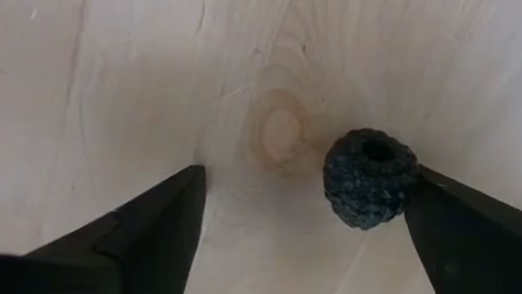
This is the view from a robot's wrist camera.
L/R of the tiny dark berry w.r.t. gripper = right
estimated depth of the tiny dark berry = 9cm
Own-frame vertical TCP shift toward the tiny dark berry = up
